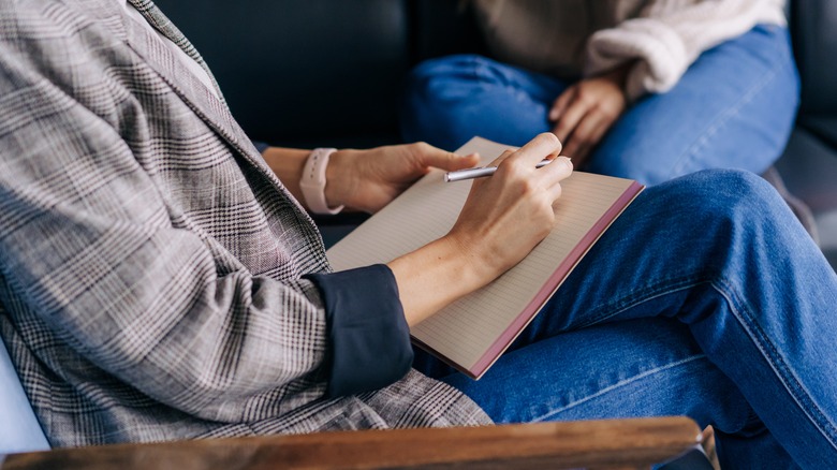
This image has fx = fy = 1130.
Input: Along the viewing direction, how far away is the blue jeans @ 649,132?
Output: 137.2 cm
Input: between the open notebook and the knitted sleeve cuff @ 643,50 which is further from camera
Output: the knitted sleeve cuff
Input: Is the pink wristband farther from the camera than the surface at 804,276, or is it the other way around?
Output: the pink wristband
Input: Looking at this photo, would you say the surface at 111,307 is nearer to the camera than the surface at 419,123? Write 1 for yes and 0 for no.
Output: 1
